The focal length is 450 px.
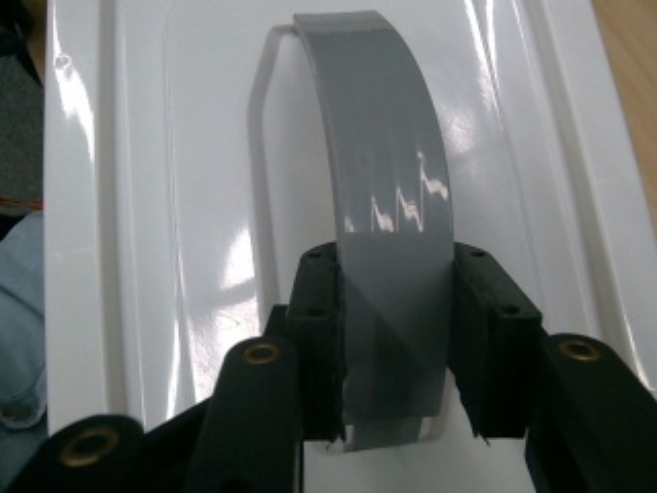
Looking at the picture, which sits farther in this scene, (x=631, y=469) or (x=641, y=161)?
(x=641, y=161)

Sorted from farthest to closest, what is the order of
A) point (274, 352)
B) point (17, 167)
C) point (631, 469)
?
point (17, 167) > point (274, 352) > point (631, 469)

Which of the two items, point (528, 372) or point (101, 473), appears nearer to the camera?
point (101, 473)

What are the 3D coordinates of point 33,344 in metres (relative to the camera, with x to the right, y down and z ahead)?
(-0.207, 0.069, 0.326)

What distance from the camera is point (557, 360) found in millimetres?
66

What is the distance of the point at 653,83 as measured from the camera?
317 millimetres

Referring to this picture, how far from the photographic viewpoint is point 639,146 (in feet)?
1.003

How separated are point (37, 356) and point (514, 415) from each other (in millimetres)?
342

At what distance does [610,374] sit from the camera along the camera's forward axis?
2.48 inches

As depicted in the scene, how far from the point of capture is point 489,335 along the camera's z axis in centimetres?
7.4

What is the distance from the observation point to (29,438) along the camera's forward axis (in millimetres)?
298

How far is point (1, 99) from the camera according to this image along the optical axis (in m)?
1.127

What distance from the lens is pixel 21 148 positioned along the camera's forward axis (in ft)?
3.572

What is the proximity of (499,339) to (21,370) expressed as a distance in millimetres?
345

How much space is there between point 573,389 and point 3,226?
18.73 inches

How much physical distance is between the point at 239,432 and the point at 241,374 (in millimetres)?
12

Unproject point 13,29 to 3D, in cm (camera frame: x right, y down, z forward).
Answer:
(-23.8, -16.4, 35.0)

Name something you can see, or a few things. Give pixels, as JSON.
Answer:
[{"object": "white lid", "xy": [157, 206]}, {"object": "grey handle", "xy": [387, 216]}]
